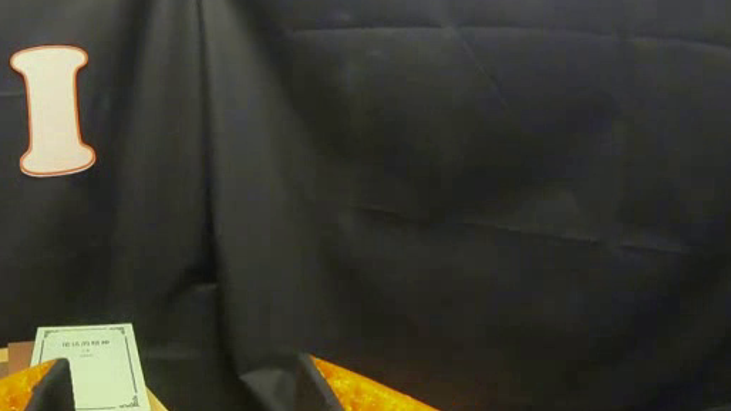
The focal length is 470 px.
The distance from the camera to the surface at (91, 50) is 726 mm.
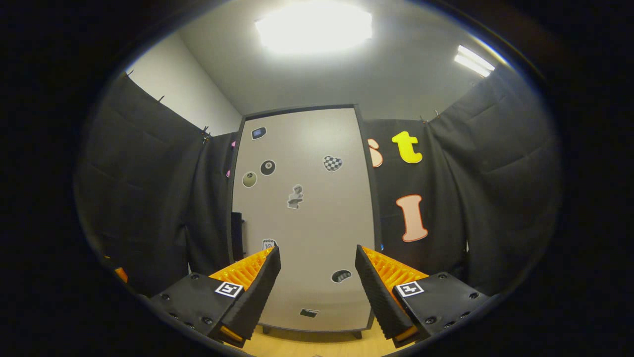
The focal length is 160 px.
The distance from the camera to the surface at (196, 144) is 1201 mm.
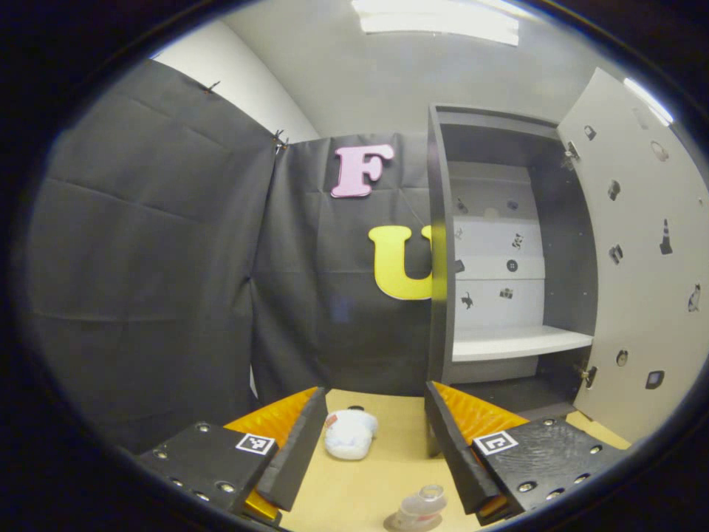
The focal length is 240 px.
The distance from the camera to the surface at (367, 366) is 884 mm.
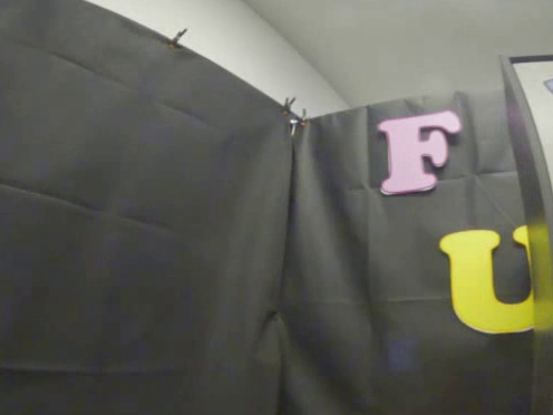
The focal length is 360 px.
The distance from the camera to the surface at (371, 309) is 986 mm.
